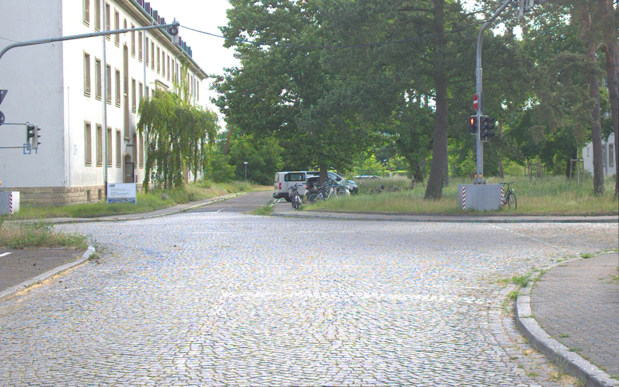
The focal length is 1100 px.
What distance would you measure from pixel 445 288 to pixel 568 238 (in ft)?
38.8

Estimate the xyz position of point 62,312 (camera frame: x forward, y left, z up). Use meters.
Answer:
(12.74, 2.82, -1.41)

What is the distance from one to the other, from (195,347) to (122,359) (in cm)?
78

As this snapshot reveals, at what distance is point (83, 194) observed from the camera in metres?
51.6

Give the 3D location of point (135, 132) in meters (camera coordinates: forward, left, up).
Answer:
(66.34, 10.30, 3.43)

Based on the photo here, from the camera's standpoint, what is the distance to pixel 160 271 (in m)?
17.7

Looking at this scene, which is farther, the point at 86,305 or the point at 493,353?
the point at 86,305

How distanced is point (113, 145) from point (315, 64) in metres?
11.9

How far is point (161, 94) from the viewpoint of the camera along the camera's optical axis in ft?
254

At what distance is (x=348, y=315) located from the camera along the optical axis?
1193cm

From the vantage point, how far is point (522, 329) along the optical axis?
1134cm

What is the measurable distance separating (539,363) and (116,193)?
42348mm

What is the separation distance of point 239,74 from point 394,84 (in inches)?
697

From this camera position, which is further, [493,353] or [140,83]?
[140,83]

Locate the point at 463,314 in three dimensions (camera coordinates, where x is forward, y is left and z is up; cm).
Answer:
(1239, -175, -139)

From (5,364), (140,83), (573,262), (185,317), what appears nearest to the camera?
(5,364)

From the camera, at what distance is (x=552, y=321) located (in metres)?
11.2

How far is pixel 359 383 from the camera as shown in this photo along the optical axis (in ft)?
26.9

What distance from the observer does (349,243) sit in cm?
2417

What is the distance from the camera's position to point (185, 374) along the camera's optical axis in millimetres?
8623

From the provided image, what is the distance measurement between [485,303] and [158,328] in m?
4.47

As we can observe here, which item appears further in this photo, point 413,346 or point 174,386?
point 413,346

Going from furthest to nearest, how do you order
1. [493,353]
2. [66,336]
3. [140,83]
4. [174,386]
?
[140,83], [66,336], [493,353], [174,386]
